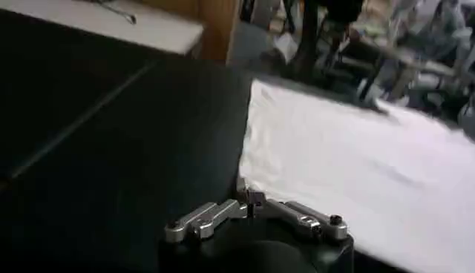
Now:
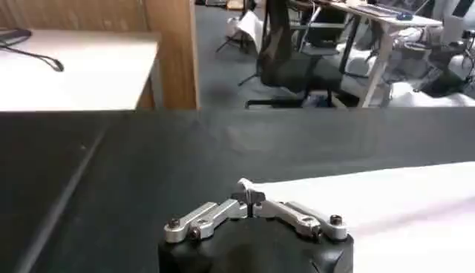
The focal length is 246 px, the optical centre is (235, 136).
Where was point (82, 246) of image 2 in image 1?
[144, 97]
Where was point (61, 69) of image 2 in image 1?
[133, 23]
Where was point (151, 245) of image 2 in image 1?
[182, 106]
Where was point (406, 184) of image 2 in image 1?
[353, 129]
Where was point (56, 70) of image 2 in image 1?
[130, 23]
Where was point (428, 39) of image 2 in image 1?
[443, 88]
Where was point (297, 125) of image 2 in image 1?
[292, 89]
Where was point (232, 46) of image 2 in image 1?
[265, 63]
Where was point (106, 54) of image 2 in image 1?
[166, 24]
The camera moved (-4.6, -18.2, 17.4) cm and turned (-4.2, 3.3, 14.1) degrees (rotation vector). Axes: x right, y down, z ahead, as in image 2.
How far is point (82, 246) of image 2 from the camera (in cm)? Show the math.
Match in image 1: (144, 97)
Lens distortion: small
Without the rotation = (144, 97) rotated by (4.2, -3.3, -14.1) degrees = (117, 103)
Parallax in y = 103 - 246 = -143 px
Pixels from centre = 103 - 136 = -33 px
Depth = (focal length · move down - pixels from centre · move ahead) / parallax = (246 · (-18.2) - (-33) · 17.4) / (-143) = (-4477.2 - (-574.2)) / (-143) = -3903 / (-143) = 27.3 cm
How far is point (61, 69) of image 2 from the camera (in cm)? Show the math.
Match in image 1: (133, 23)
Lens distortion: small
Without the rotation = (133, 23) rotated by (4.2, -3.3, -14.1) degrees = (84, 29)
Parallax in y = 29 - 69 = -40 px
Pixels from centre = 29 - 136 = -107 px
Depth = (focal length · move down - pixels from centre · move ahead) / parallax = (246 · (-18.2) - (-107) · 17.4) / (-40) = (-4477.2 - (-1861.8)) / (-40) = -2615.4 / (-40) = 65.4 cm
